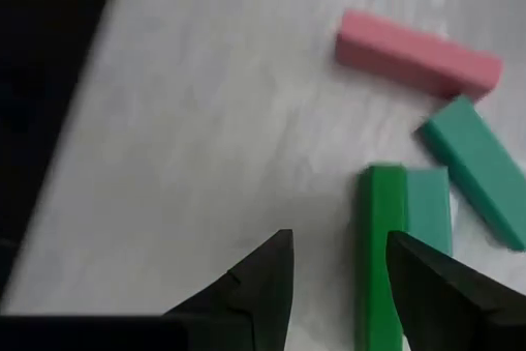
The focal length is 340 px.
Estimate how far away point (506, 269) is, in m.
0.166
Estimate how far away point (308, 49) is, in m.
0.174
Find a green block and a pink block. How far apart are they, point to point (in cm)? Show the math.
Green block: pixel (487, 175), depth ≈ 15.3 cm
Pink block: pixel (397, 52), depth ≈ 14.9 cm
Gap across the image ≈ 6.9 cm
Depth gap = 15.3 - 14.9 = 0.4 cm
Total distance = sqrt(gap across the image^2 + depth gap^2) = sqrt(6.9^2 + 0.4^2) = 6.9 cm
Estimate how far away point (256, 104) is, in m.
0.172
